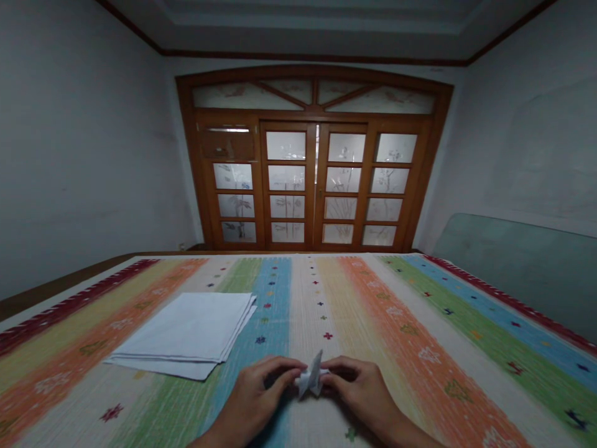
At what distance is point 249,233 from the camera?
8.598 ft

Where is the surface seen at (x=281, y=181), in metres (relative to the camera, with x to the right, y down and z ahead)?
(-0.180, -0.614, 2.152)

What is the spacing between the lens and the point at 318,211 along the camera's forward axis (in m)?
2.351

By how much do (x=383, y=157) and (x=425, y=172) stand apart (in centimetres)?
53.8

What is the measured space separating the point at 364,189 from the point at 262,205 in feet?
4.050

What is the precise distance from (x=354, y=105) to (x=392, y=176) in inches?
39.23

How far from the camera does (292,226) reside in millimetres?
2528

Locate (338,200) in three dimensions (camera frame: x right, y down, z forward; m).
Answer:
(0.488, -0.378, 2.303)

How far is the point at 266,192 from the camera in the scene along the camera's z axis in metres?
2.286

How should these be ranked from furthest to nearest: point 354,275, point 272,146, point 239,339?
point 272,146
point 354,275
point 239,339

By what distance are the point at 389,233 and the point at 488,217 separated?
105.9 cm

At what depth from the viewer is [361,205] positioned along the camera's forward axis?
7.484 ft

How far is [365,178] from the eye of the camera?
212.6cm

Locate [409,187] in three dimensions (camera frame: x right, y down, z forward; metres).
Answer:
(1.296, -0.566, 2.177)

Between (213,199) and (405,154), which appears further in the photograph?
(213,199)

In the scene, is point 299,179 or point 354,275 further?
point 299,179

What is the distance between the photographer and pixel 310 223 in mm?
2486

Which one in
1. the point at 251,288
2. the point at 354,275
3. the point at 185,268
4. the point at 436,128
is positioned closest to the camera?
the point at 251,288

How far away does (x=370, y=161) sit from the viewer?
200.5 cm

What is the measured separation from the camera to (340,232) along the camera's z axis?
252.0 centimetres

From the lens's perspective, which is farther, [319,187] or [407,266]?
[319,187]

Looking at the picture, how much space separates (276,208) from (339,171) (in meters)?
0.928

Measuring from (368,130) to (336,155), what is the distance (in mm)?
441
